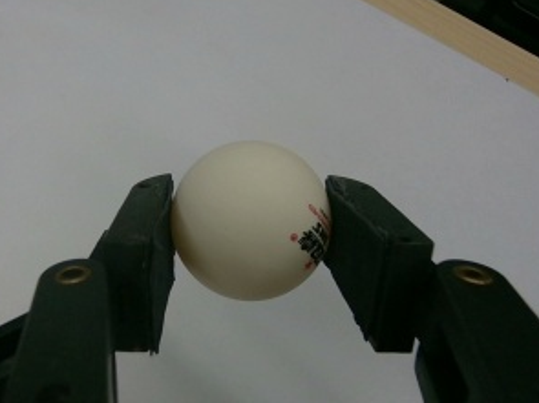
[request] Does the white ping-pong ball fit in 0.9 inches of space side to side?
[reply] no
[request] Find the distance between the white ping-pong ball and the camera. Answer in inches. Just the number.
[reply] 3
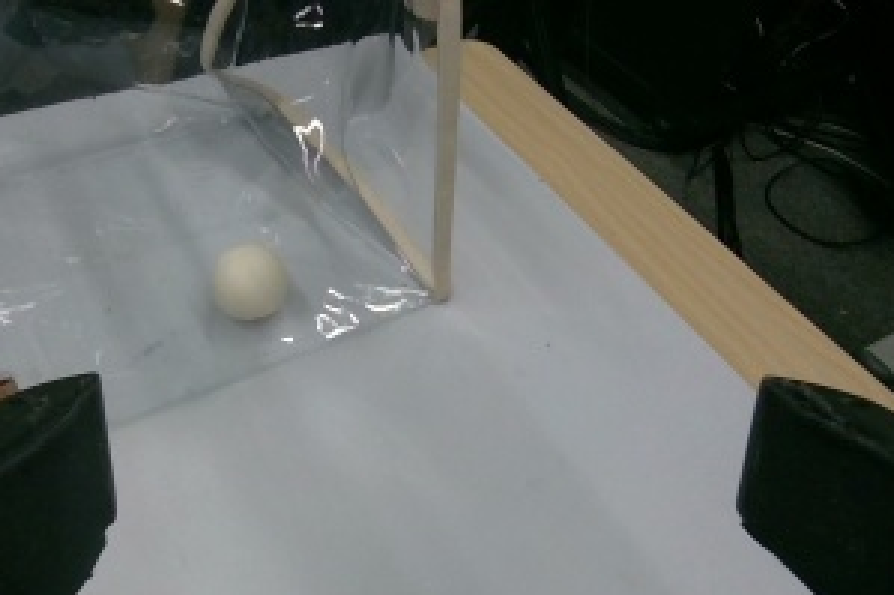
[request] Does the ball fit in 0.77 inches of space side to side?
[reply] no
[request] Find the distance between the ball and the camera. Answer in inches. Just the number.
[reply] 13
